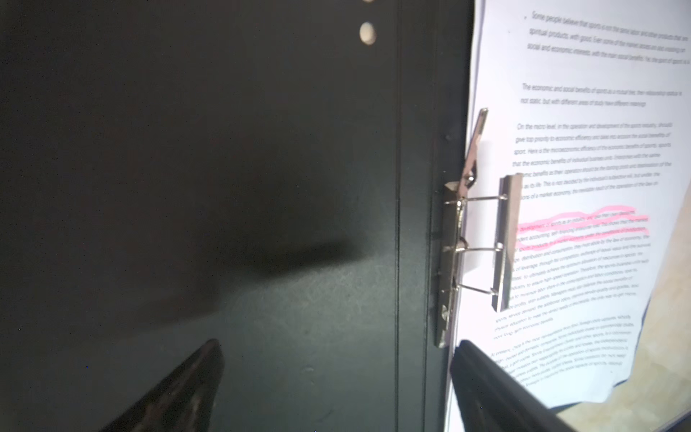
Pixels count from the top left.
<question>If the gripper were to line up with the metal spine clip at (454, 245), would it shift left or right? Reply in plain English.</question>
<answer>Compared with the jaws, the metal spine clip at (454, 245) is off to the right.</answer>
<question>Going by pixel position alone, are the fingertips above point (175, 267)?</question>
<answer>No.</answer>
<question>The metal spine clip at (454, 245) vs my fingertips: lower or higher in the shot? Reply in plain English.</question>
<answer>The metal spine clip at (454, 245) is higher in the shot.</answer>
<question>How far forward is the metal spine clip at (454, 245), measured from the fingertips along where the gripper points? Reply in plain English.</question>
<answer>Measured along the approach axis, the fingertips are short of the metal spine clip at (454, 245) by 54 mm.</answer>
